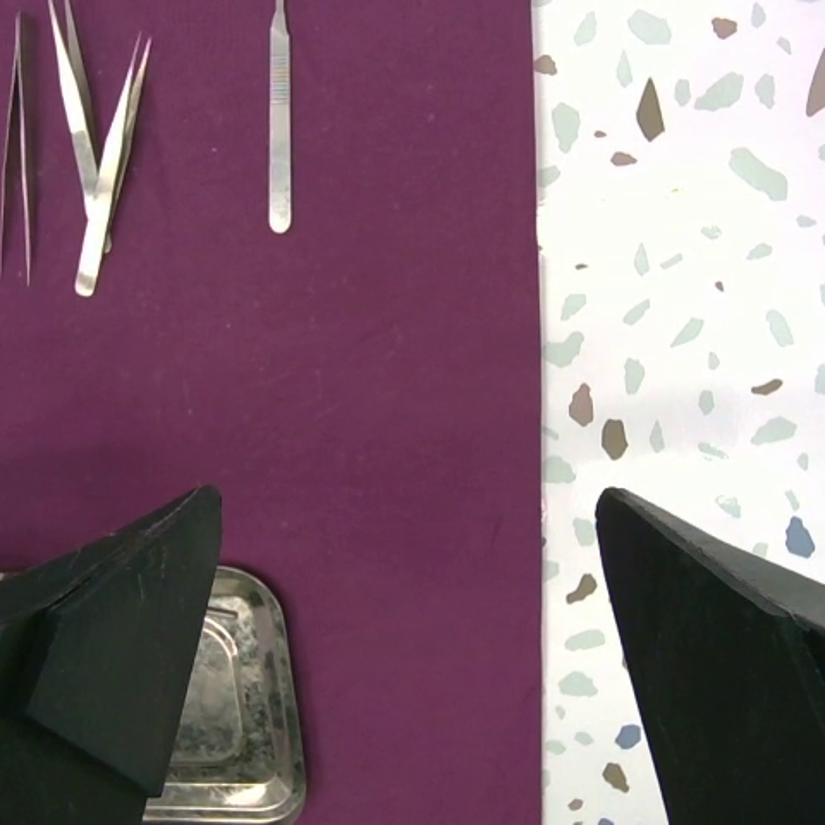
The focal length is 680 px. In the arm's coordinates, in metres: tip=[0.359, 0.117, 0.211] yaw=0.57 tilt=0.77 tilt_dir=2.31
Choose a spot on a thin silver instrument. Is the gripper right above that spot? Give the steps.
Thin silver instrument: at (281, 33)
Going straight down, the gripper lands at: (474, 411)
Error right in the image: about -0.093 m
Error up in the image: about 0.182 m
Image right, in the arm's axes = (cos(yaw), sin(yaw)) = (cos(0.57), sin(0.57)) = (0.842, 0.540)
Image up, in the arm's axes = (-sin(yaw), cos(yaw)) = (-0.540, 0.842)
Move = error right * image right + error up * image up = -0.093 * (0.842, 0.540) + 0.182 * (-0.540, 0.842) = (-0.177, 0.103) m
Target = tip + move = (0.359, 0.117) + (-0.177, 0.103) = (0.182, 0.220) m
Length of the move = sqrt((-0.177)^2 + 0.103^2) = 0.205 m
Lined up (within 0.02 m)? 0.205 >= 0.02, so no
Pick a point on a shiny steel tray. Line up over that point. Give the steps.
Shiny steel tray: at (238, 763)
Going straight down, the gripper lands at: (474, 411)
Error right in the image: about -0.138 m
Error up in the image: about -0.212 m
Image right, in the arm's axes = (cos(yaw), sin(yaw)) = (cos(0.57), sin(0.57)) = (0.842, 0.540)
Image up, in the arm's axes = (-sin(yaw), cos(yaw)) = (-0.540, 0.842)
Move = error right * image right + error up * image up = -0.138 * (0.842, 0.540) + (-0.212) * (-0.540, 0.842) = (-0.002, -0.253) m
Target = tip + move = (0.359, 0.117) + (-0.002, -0.253) = (0.357, -0.136) m
Length of the move = sqrt((-0.002)^2 + (-0.253)^2) = 0.253 m
Already lined up (within 0.02 m)? 0.253 >= 0.02, so no
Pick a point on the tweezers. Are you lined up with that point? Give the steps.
Tweezers: at (16, 107)
Going straight down, the gripper lands at: (474, 411)
Error right in the image: about -0.237 m
Error up in the image: about 0.157 m
Image right, in the arm's axes = (cos(yaw), sin(yaw)) = (cos(0.57), sin(0.57)) = (0.842, 0.540)
Image up, in the arm's axes = (-sin(yaw), cos(yaw)) = (-0.540, 0.842)
Move = error right * image right + error up * image up = -0.237 * (0.842, 0.540) + 0.157 * (-0.540, 0.842) = (-0.284, 0.004) m
Target = tip + move = (0.359, 0.117) + (-0.284, 0.004) = (0.075, 0.121) m
Length of the move = sqrt((-0.284)^2 + 0.004^2) = 0.284 m
Lined up (within 0.02 m)? 0.284 >= 0.02, so no
